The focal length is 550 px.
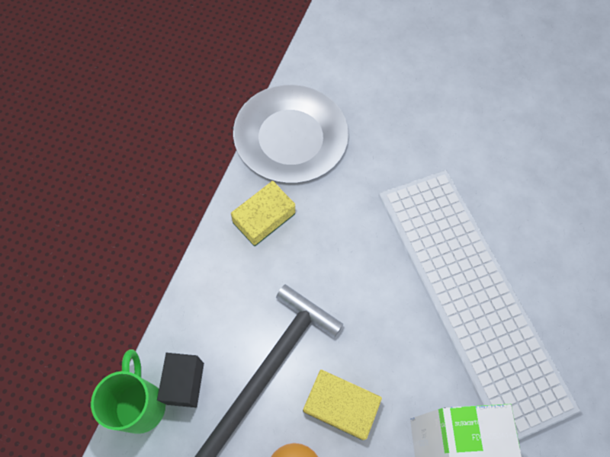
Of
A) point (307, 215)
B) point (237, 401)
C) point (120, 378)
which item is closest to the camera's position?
point (120, 378)

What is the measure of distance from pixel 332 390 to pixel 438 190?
0.384m

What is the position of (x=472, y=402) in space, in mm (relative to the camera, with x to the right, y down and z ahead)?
(250, 261, 819)

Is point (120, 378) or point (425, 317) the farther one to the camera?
point (425, 317)

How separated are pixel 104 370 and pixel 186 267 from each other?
28.66 inches

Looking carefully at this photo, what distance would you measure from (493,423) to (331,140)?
0.544m

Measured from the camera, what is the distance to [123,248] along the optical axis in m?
1.586

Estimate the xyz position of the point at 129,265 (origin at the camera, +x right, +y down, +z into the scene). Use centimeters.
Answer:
(-50.3, 10.6, 156.7)

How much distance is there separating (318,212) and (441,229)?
208mm

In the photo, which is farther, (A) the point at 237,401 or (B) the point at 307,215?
(B) the point at 307,215

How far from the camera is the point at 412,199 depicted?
93.0cm

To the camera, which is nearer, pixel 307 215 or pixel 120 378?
pixel 120 378

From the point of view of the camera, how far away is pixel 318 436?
2.608 feet

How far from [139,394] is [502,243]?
24.68 inches

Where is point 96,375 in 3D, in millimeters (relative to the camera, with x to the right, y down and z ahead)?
(-550, 387, 1446)

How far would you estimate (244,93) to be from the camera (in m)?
1.810

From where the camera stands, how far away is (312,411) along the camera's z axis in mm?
778

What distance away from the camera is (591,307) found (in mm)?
882

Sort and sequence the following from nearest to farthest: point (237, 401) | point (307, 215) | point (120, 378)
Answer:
point (120, 378) < point (237, 401) < point (307, 215)

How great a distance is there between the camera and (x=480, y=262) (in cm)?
88.9

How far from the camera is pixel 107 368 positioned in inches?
57.24

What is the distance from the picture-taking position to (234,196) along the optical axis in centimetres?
94.1

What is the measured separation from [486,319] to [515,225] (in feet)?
0.606
